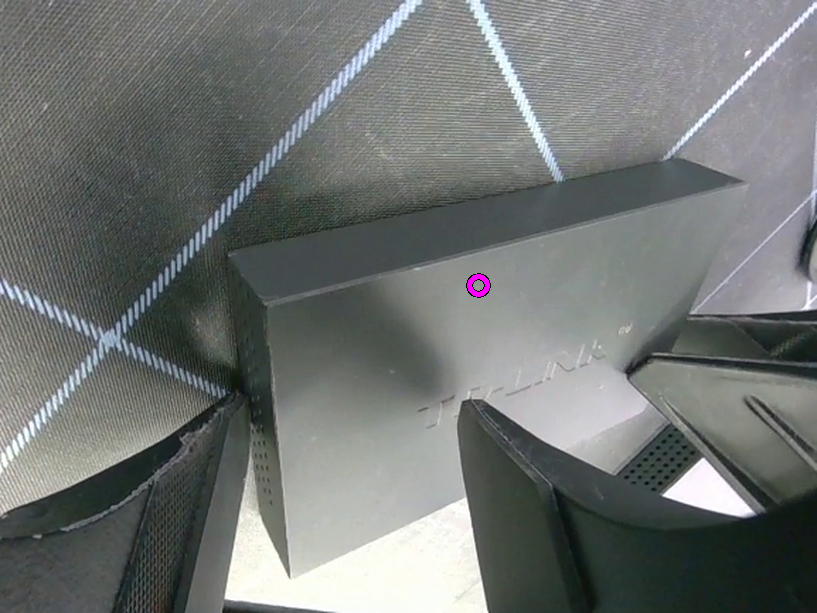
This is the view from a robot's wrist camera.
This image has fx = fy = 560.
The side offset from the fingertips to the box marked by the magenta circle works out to 31 millimeters right.
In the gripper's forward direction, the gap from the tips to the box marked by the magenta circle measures 15 millimeters.
